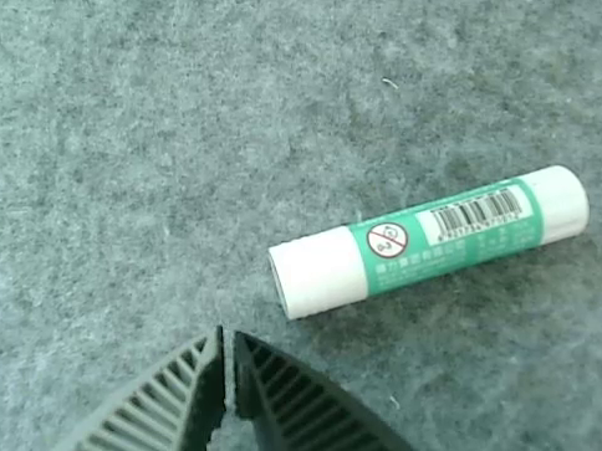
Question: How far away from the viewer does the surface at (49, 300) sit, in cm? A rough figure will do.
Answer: 15cm

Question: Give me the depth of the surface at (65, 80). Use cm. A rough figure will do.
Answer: 17cm

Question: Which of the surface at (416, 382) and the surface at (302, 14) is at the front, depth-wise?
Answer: The surface at (416, 382)

